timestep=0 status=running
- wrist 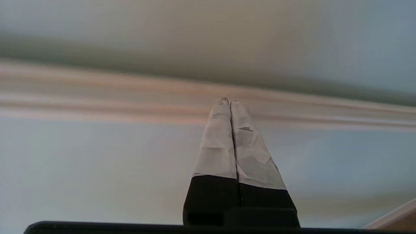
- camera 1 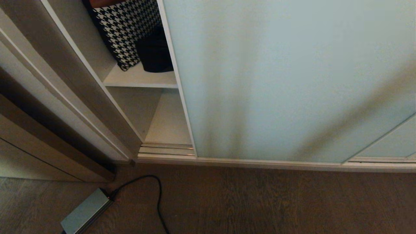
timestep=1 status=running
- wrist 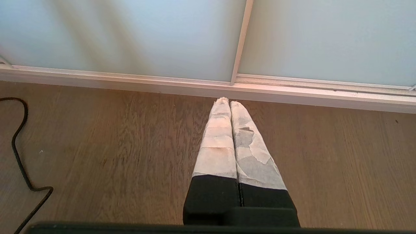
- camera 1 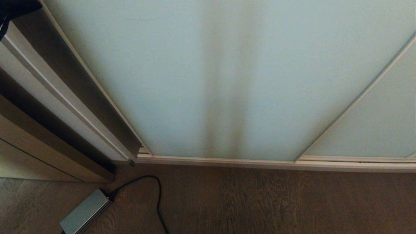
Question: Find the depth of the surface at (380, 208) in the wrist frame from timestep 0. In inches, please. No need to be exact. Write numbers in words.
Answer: twenty inches

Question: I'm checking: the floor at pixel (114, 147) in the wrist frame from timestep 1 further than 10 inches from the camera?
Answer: yes

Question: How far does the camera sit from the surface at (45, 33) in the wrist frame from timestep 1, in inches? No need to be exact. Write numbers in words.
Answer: twenty-four inches

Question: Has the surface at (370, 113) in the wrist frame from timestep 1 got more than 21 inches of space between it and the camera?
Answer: yes

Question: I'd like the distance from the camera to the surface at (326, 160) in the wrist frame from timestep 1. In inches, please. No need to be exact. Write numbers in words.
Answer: thirty inches

